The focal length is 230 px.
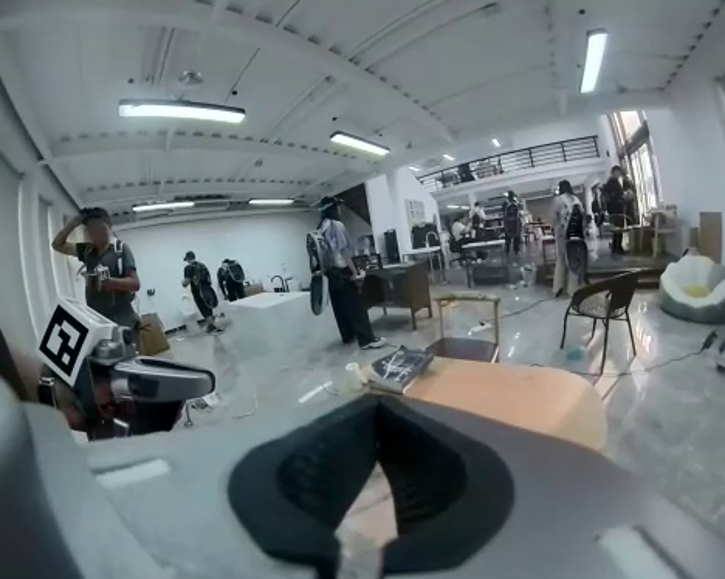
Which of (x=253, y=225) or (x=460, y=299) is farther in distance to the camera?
(x=253, y=225)

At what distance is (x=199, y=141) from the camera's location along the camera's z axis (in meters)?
2.460

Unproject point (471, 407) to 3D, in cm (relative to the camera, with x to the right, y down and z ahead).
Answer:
(37.0, 41.4, 71.3)

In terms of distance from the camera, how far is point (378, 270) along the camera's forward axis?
2876 mm

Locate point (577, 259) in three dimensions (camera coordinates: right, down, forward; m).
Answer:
(2.668, -0.355, 2.241)

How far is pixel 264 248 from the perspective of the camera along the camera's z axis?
5.636 meters

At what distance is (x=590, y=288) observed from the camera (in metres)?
1.115

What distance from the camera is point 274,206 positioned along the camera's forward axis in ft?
18.174

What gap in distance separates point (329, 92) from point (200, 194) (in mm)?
3544

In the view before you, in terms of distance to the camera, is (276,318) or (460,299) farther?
(276,318)

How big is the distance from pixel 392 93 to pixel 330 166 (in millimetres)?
2530

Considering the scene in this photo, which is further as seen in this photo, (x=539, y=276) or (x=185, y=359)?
(x=539, y=276)

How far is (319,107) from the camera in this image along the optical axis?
2487 millimetres

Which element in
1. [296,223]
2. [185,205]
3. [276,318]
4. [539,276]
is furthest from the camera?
[296,223]

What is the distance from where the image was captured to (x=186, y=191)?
3.732 m

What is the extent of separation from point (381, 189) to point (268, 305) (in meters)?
4.134

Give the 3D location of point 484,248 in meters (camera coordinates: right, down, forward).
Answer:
(2.179, -0.730, 3.838)

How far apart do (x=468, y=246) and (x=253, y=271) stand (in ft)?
16.067

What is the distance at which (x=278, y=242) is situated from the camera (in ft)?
18.968

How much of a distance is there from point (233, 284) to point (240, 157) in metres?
2.578

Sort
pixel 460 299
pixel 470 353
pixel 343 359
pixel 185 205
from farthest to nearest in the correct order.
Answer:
pixel 185 205 → pixel 343 359 → pixel 460 299 → pixel 470 353

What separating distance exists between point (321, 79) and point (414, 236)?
11.920 feet

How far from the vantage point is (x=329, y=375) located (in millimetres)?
2048
